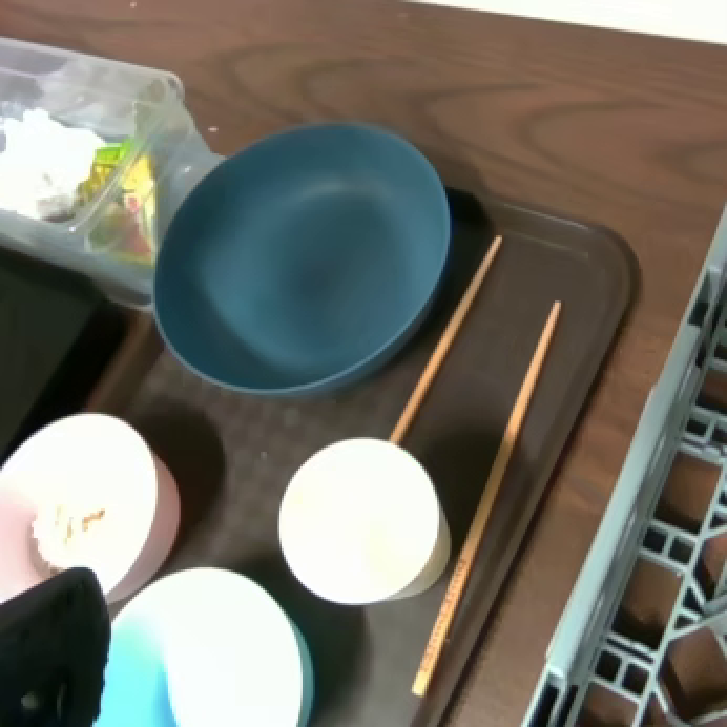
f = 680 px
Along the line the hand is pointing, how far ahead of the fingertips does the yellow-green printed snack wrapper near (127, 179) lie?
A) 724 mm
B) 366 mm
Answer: B
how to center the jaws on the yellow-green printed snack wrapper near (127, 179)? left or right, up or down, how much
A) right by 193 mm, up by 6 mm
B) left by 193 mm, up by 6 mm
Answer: B
